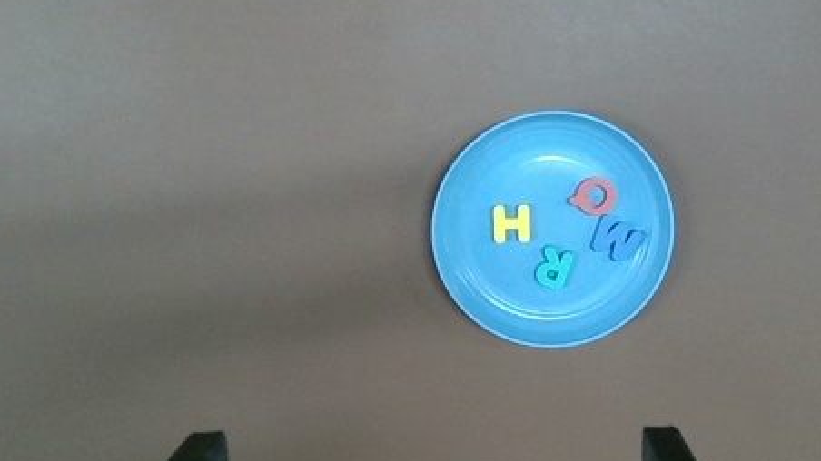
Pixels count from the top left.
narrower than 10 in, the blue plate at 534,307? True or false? true
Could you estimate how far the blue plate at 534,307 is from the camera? The camera is 23.5 in from the blue plate at 534,307.
